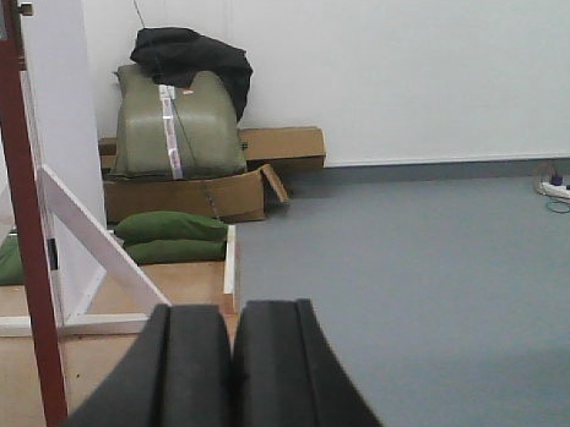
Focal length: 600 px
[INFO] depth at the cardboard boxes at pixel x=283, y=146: 309.8 centimeters.
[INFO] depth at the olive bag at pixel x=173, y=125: 275.9 centimeters.
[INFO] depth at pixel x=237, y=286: 218.5 centimeters.
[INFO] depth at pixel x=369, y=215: 297.6 centimeters.
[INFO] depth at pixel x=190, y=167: 276.2 centimeters.
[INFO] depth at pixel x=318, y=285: 228.0 centimeters.
